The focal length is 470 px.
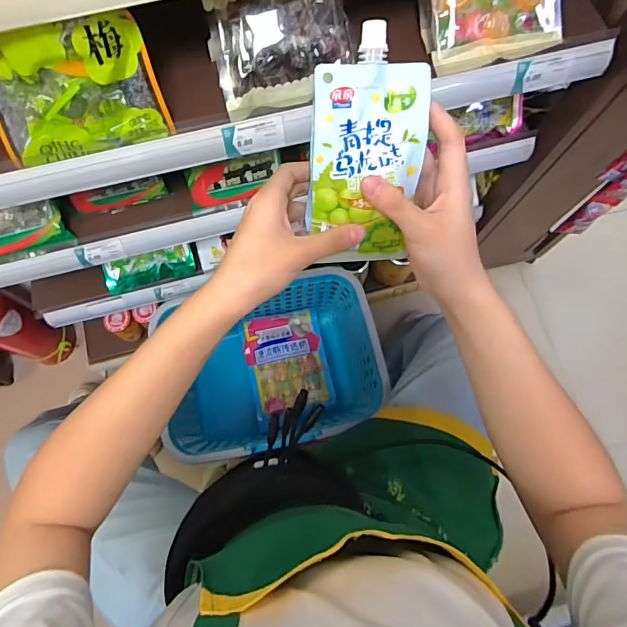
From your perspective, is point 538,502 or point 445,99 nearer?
point 538,502

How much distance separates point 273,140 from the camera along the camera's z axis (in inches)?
20.73

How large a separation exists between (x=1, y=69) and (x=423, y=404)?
67.2 centimetres

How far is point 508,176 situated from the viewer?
866 mm

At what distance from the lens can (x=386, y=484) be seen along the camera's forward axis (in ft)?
2.069

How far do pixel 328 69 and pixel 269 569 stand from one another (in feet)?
1.204

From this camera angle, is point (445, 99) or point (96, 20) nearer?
point (96, 20)

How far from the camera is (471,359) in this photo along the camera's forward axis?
1.319 ft

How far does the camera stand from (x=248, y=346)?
3.272 ft

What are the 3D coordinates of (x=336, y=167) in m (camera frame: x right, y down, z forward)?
(0.016, -0.108, 0.342)

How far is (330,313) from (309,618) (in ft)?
2.394

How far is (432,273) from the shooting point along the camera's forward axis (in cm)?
36.8

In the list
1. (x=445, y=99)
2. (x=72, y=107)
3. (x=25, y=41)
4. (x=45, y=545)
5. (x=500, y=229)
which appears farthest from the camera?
(x=500, y=229)

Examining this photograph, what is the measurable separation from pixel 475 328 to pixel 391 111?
0.579 feet

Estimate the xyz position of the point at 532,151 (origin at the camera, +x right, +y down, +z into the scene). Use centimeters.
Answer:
(34.4, -26.0, 77.0)

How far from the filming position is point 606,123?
95.9 cm

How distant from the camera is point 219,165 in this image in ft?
2.118

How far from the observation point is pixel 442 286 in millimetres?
372

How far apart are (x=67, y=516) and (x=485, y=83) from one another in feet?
1.970

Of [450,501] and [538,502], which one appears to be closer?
[538,502]

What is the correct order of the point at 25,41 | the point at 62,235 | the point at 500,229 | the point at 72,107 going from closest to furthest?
the point at 25,41 → the point at 72,107 → the point at 62,235 → the point at 500,229

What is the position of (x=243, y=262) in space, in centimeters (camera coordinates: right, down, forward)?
(-5.2, -3.8, 34.2)

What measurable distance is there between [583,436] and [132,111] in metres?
0.511
